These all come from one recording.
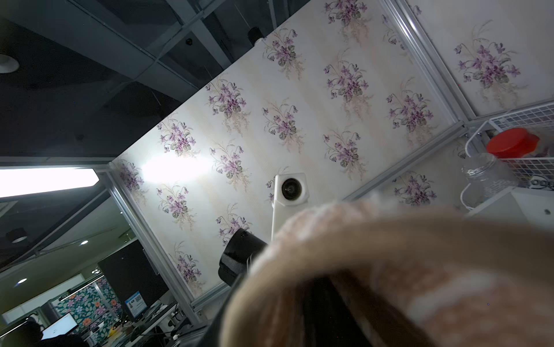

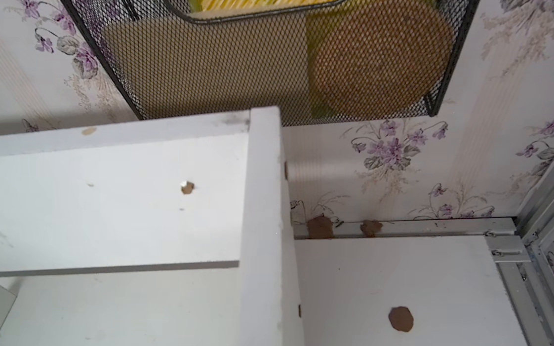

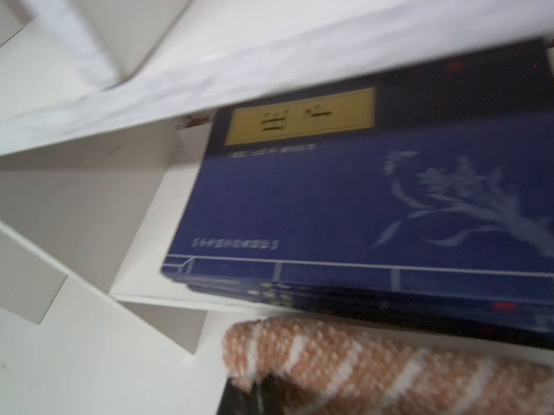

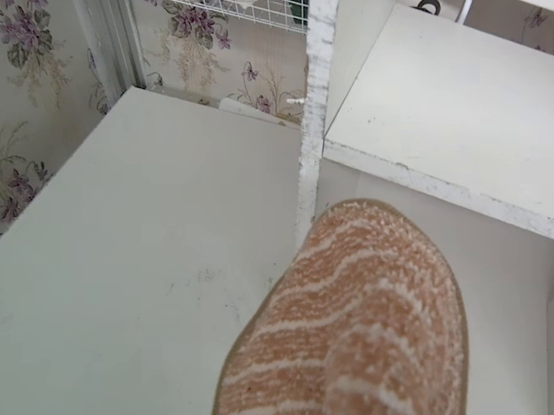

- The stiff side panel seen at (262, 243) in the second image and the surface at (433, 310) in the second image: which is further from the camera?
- the surface at (433, 310) in the second image
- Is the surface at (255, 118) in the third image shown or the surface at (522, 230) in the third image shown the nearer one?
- the surface at (522, 230) in the third image shown
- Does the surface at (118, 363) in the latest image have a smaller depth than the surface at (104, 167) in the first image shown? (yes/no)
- yes
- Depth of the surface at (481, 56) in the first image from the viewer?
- about 45.7 cm
